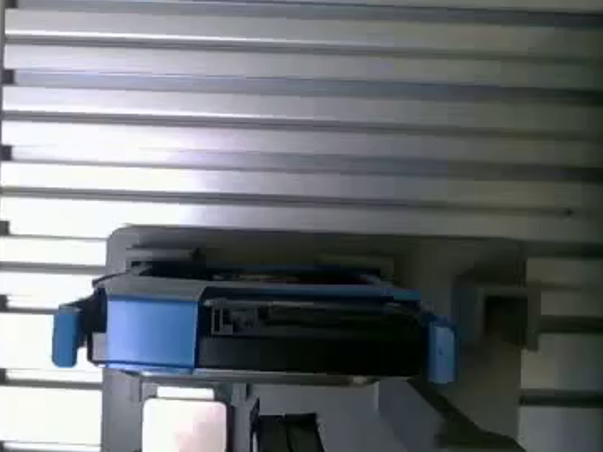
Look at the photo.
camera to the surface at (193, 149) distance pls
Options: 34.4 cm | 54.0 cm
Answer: 34.4 cm
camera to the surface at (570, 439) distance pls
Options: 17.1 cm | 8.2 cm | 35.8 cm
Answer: 35.8 cm
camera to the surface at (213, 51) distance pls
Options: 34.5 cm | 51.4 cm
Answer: 34.5 cm
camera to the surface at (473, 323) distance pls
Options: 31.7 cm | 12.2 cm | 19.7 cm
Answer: 31.7 cm
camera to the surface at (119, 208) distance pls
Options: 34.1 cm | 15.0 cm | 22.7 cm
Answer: 34.1 cm
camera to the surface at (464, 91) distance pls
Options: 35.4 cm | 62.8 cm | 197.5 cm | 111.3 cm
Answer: 35.4 cm
